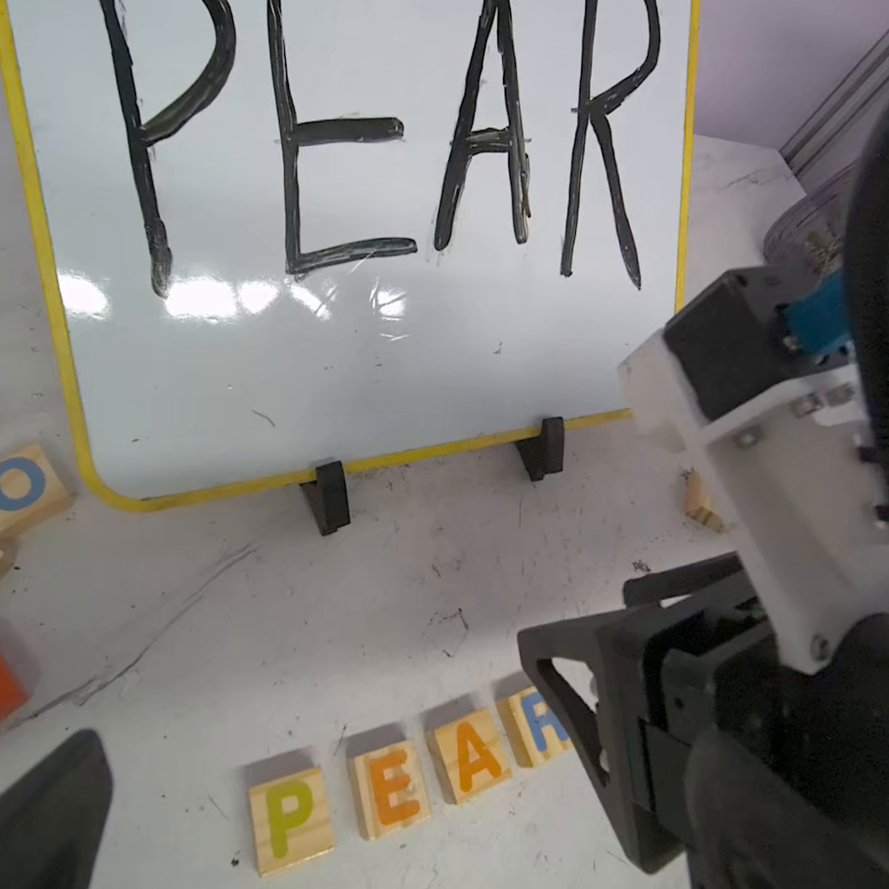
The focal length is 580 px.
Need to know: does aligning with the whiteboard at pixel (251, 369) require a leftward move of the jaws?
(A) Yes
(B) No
(A) Yes
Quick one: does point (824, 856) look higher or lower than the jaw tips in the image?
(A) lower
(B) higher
(A) lower
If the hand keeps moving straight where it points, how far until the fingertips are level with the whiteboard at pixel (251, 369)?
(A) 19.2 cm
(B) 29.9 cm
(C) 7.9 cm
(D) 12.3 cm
(A) 19.2 cm
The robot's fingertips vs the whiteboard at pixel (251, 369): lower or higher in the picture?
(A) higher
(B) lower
(B) lower
